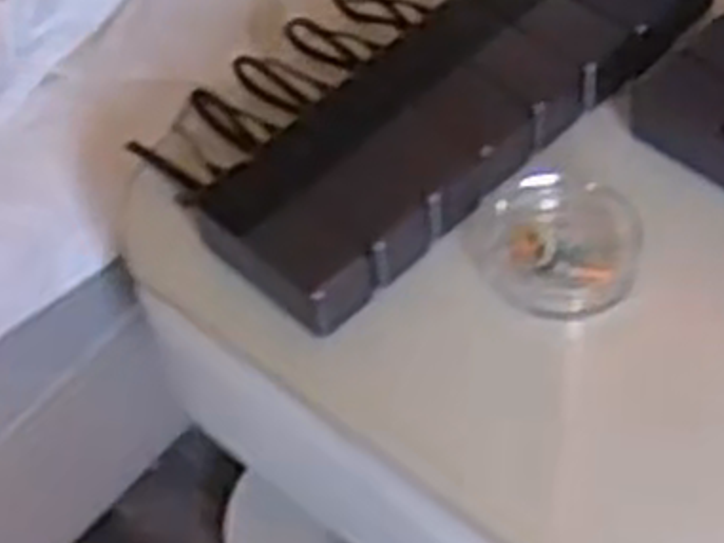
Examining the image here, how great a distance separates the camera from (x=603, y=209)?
981 mm

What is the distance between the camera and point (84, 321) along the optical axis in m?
1.205

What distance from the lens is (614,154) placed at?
1.031 meters

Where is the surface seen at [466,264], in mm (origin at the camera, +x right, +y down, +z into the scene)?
(70, -5, 1004)

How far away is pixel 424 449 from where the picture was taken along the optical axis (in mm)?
1015

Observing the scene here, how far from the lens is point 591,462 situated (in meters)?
1.026

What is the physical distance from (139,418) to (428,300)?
42.4cm

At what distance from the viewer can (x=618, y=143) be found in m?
1.035

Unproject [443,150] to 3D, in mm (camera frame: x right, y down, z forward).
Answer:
(54, -80, 983)

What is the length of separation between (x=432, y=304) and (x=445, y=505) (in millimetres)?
133

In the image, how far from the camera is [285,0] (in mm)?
1263

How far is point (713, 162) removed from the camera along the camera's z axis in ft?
3.310

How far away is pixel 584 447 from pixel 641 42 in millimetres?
289

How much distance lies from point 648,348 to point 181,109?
380 mm

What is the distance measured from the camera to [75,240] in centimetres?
117.0

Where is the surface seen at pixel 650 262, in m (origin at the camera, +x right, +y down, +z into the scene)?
(0.196, -0.006, 1.009)
